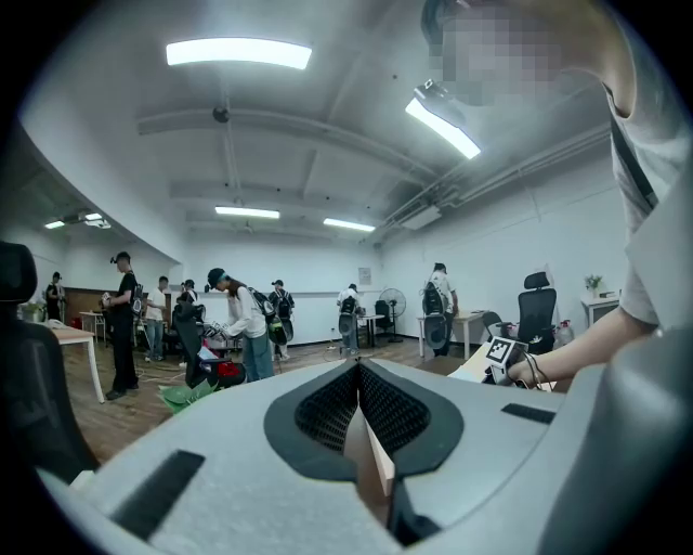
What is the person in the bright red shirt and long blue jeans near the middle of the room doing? The person in blue jeans is wearing a white top, not a red one, and is leaning forward with their arms reaching out.
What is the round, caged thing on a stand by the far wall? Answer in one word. Fan
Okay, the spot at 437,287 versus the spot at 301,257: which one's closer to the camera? the spot at 437,287
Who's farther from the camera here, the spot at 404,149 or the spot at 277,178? the spot at 277,178
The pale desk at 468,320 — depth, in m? 2.11 m
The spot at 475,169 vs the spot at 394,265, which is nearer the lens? the spot at 475,169
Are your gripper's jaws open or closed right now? My gripper looks closed, with the tips of its jaws meeting.
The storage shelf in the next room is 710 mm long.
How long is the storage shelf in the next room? The storage shelf in the next room is 710 mm long.
